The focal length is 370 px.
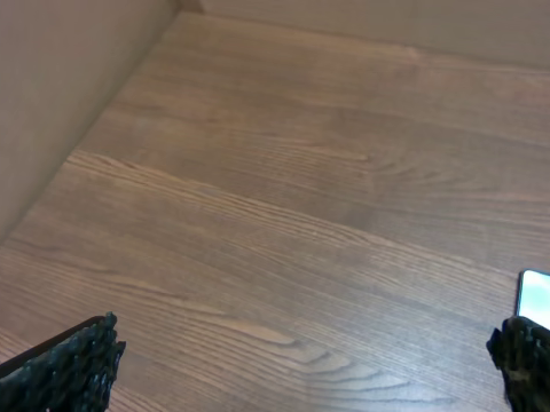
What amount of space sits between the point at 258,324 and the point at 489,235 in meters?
0.317

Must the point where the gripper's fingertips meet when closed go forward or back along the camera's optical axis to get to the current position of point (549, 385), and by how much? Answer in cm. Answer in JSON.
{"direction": "back", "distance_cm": 2.1}

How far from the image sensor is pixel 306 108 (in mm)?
611

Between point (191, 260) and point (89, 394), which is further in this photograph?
point (191, 260)

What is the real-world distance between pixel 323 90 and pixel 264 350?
1.377 feet

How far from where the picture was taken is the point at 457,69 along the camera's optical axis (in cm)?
60.7

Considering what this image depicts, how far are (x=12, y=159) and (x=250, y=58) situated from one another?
41.3cm

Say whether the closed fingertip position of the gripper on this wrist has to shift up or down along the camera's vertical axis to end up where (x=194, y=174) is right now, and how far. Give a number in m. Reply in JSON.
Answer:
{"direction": "up", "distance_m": 0.082}

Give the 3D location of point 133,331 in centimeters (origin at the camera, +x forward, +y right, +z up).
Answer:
(47.5, -17.6, -15.7)

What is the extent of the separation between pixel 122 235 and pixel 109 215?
4.2 cm

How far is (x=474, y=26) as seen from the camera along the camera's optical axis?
22.75 inches

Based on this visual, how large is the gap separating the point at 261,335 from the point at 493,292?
28.4cm

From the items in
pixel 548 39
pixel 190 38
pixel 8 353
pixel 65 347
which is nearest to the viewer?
pixel 65 347

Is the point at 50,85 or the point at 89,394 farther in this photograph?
the point at 50,85

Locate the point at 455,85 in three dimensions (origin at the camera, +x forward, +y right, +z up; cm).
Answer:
(59.1, 29.6, 19.8)

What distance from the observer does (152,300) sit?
1.610 feet

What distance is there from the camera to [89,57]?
0.639 meters

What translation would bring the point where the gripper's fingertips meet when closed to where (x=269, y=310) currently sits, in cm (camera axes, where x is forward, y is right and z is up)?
(36.6, -1.0, -9.6)

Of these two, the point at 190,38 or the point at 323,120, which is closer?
the point at 323,120

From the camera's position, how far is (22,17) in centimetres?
52.7

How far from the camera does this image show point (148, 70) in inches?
27.93

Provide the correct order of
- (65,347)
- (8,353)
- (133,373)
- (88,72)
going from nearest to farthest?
(65,347) → (133,373) → (8,353) → (88,72)

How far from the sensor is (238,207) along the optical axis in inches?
21.21

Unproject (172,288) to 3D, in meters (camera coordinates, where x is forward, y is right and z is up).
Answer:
(0.495, -0.133, -0.109)

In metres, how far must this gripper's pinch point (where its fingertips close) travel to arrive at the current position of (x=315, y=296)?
0.378

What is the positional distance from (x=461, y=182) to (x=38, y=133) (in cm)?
63.2

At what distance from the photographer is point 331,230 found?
501 mm
